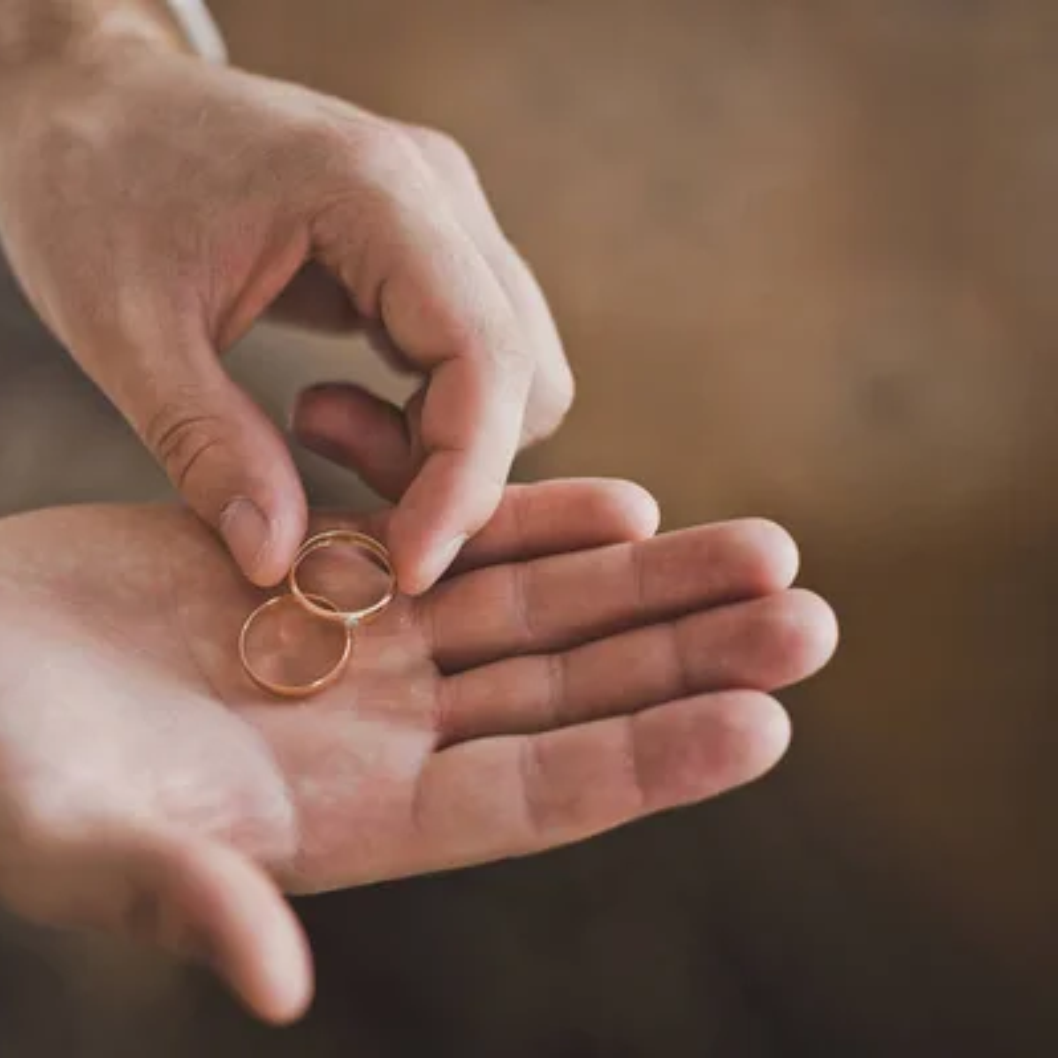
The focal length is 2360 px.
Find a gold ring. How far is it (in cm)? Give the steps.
Position in the image: (293, 688)
Opposite edges: (242, 629), (338, 677)
Apparent size = sqrt((338 - 242)**2 + (677 - 629)**2) = 107 px
True size ~ 2.0 cm
Distance from the camera = focal length * true size / apparent size = 2360 * 2.0 / 107 = 44.1 cm
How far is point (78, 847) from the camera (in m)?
0.380
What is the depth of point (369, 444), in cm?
48.2
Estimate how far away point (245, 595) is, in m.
0.466
